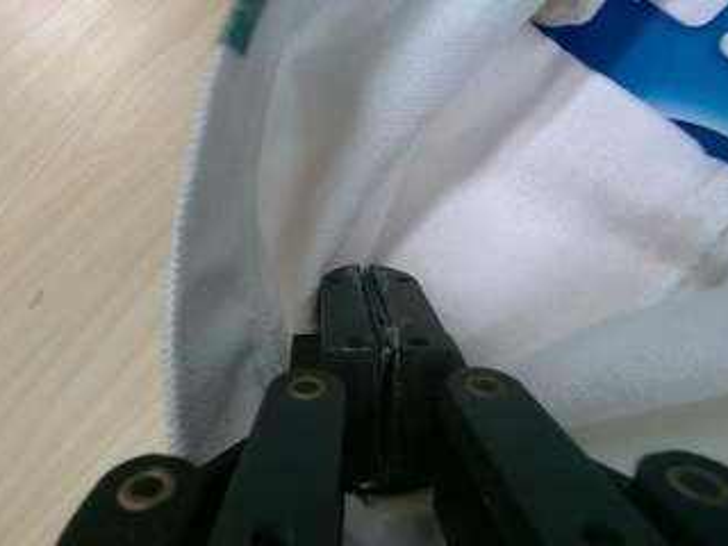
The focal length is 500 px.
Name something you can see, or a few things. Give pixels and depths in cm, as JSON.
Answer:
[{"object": "white cloth", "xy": [478, 205], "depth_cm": 13.0}]

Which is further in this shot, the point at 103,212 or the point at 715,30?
the point at 103,212

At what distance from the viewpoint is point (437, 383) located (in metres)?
0.078

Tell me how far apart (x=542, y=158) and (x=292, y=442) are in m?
0.099

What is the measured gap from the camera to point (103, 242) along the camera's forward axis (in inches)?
8.02

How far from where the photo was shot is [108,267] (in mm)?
201

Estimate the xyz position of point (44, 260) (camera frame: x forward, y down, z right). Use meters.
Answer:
(0.205, -0.006, -0.140)

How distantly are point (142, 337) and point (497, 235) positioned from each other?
14.4 cm

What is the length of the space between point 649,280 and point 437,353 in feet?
0.221

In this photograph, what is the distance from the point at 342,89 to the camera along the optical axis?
11.7 cm

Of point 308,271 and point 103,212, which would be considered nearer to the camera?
point 308,271

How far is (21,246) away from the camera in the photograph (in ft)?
0.681

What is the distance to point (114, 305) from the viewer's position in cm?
19.8

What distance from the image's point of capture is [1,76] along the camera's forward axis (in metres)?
0.226

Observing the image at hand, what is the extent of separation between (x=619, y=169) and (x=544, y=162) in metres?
0.017

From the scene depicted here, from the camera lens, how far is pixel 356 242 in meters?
0.127

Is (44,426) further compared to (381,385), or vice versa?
(44,426)

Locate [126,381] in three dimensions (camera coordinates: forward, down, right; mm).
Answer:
(190, 43, -95)
